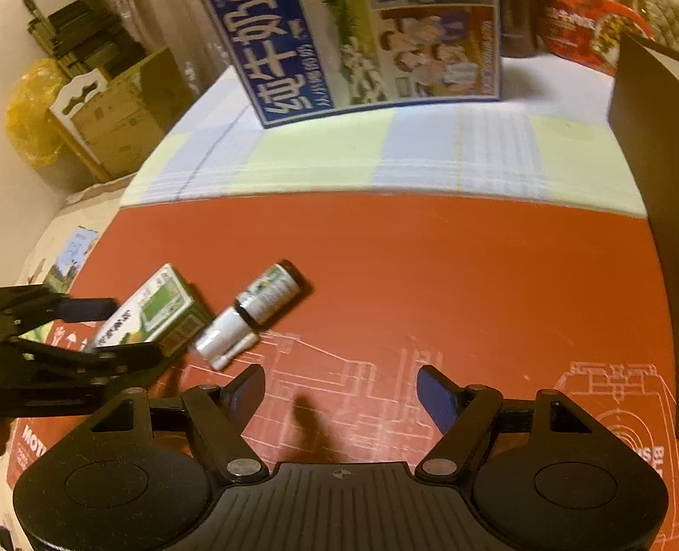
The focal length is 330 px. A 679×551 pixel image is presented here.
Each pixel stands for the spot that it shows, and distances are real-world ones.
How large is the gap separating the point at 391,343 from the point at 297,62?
0.285m

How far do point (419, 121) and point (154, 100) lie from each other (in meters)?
0.988

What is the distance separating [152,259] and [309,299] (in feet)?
0.592

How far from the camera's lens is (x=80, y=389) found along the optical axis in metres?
0.122

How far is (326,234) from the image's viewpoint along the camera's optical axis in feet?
0.826

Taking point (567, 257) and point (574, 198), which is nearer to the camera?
point (567, 257)

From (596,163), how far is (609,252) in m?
0.105

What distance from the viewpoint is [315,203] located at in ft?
0.900

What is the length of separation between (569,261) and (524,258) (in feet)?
0.114

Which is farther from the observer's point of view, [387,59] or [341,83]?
[341,83]

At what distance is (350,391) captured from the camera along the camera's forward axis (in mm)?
180

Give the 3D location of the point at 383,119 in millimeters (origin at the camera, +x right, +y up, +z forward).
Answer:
(46, 163, 321)

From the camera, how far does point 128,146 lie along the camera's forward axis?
96.5 centimetres

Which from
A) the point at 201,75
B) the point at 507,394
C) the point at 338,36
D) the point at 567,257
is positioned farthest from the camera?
the point at 201,75

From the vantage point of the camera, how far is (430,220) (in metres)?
0.235

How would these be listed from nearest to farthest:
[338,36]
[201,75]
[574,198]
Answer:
[574,198] < [338,36] < [201,75]

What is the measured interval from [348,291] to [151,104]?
1.060 metres

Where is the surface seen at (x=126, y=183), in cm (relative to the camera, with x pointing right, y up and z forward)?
(-77.0, 34.0, 100.1)

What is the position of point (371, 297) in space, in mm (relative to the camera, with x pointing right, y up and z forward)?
(21, -14, 212)

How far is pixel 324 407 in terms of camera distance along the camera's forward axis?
0.178 meters

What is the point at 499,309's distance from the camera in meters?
0.185

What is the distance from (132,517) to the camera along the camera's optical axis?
36mm

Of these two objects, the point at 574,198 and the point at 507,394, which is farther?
the point at 574,198
